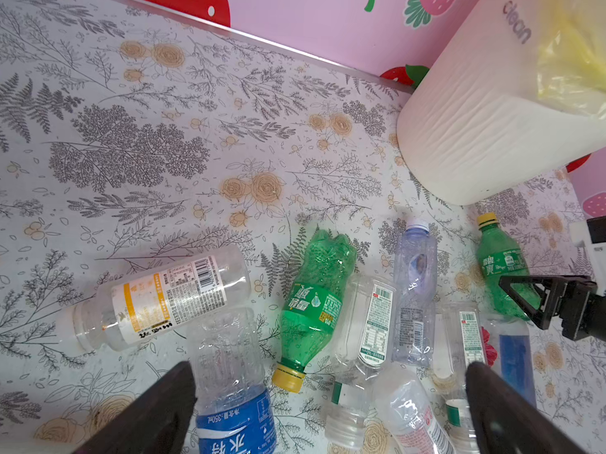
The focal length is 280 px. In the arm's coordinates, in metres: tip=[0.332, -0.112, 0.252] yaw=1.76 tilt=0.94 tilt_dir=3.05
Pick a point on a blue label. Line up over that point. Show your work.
Blue label: at (237, 430)
Spot straight below the gripper: (255, 362)
Gap right in the picture: about -0.011 m
Gap up in the picture: about -0.046 m
Picture right, in the arm's axes = (cos(yaw), sin(yaw)) = (cos(1.76), sin(1.76)) = (-0.188, 0.982)
Picture up, in the arm's axes = (-sin(yaw), cos(yaw)) = (-0.982, -0.188)
Move = gap right * picture right + gap up * picture up = -0.011 * (-0.188, 0.982) + (-0.046) * (-0.982, -0.188) = (0.047, -0.002) m
Goal = tip + move = (0.332, -0.112) + (0.047, -0.002) = (0.379, -0.114) m
Distance to move = sqrt(0.047^2 + (-0.002)^2) = 0.047 m
Lined up to begin with (within 0.02 m)? 0.047 >= 0.02, so no
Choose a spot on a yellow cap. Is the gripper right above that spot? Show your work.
Yellow cap: at (287, 378)
Spot straight below the gripper: (255, 362)
Gap right in the picture: about 0.033 m
Gap up in the picture: about -0.013 m
Picture right, in the arm's axes = (cos(yaw), sin(yaw)) = (cos(1.76), sin(1.76)) = (-0.188, 0.982)
Picture up, in the arm's axes = (-sin(yaw), cos(yaw)) = (-0.982, -0.188)
Move = gap right * picture right + gap up * picture up = 0.033 * (-0.188, 0.982) + (-0.013) * (-0.982, -0.188) = (0.007, 0.035) m
Goal = tip + move = (0.332, -0.112) + (0.007, 0.035) = (0.339, -0.077) m
Distance to move = sqrt(0.007^2 + 0.035^2) = 0.036 m
Lined up (within 0.02 m)? 0.036 >= 0.02, so no
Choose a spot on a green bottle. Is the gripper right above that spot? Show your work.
Green bottle: at (312, 307)
Spot straight below the gripper: (255, 362)
Gap right in the picture: about 0.051 m
Gap up in the picture: about 0.047 m
Picture right, in the arm's axes = (cos(yaw), sin(yaw)) = (cos(1.76), sin(1.76)) = (-0.188, 0.982)
Picture up, in the arm's axes = (-sin(yaw), cos(yaw)) = (-0.982, -0.188)
Move = gap right * picture right + gap up * picture up = 0.051 * (-0.188, 0.982) + 0.047 * (-0.982, -0.188) = (-0.056, 0.041) m
Goal = tip + move = (0.332, -0.112) + (-0.056, 0.041) = (0.276, -0.071) m
Distance to move = sqrt((-0.056)^2 + 0.041^2) = 0.069 m
Lined up (within 0.02 m)? 0.069 >= 0.02, so no
